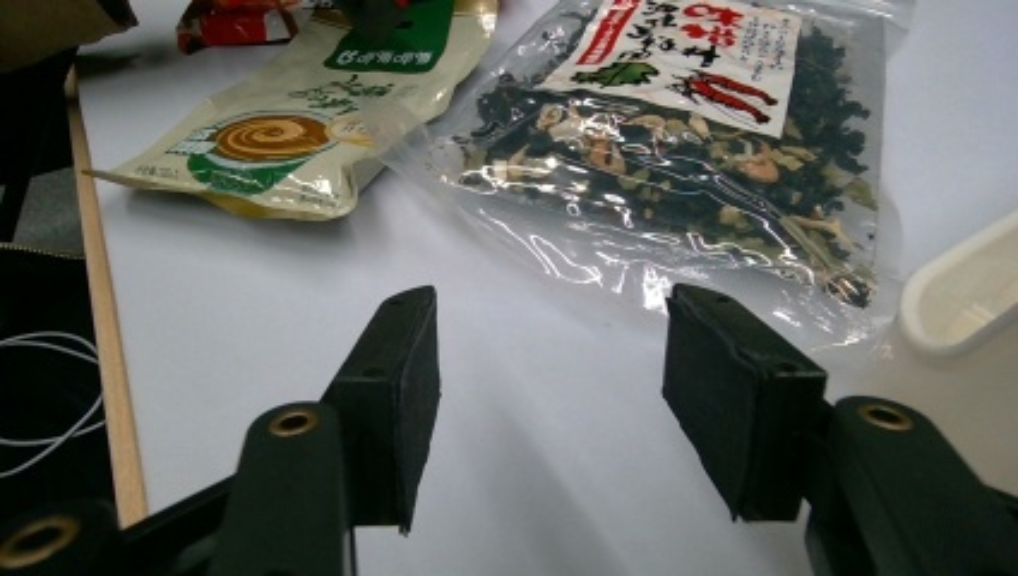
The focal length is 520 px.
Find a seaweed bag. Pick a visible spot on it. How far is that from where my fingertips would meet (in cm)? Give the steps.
Where the fingertips would meet: at (549, 318), depth ≈ 11.2 cm
Seaweed bag: at (659, 150), depth ≈ 18.9 cm
Ahead = object depth − fingertip depth = 18.9 − 11.2 = 7.7 cm
Right of the fingertips ≈ 4.6 cm
Down from the fingertips ≈ -5.7 cm
Straight-line distance = √(ahead² + right² + down²) = √(7.7² + 4.6² + (-5.7)²) = 10.6 cm
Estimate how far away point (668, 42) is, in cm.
24.2
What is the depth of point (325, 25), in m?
0.318
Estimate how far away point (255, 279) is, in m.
0.195
